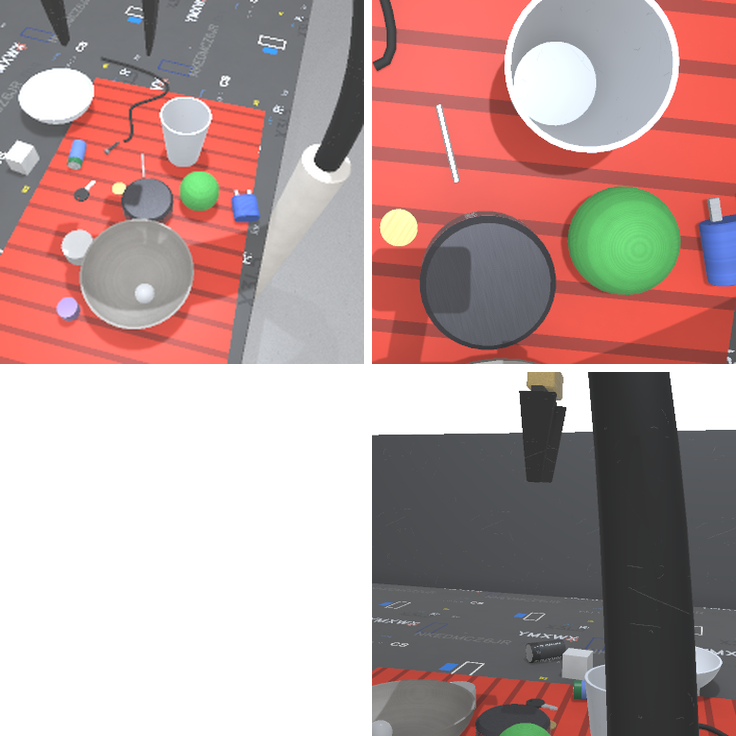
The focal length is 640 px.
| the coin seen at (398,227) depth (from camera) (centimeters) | 40.9 |
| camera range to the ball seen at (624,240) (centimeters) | 36.9 |
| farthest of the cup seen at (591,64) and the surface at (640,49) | cup seen at (591,64) |
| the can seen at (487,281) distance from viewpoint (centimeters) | 38.8 |
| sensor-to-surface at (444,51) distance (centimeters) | 40.9 |
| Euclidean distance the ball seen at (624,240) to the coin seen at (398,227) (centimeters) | 14.6 |
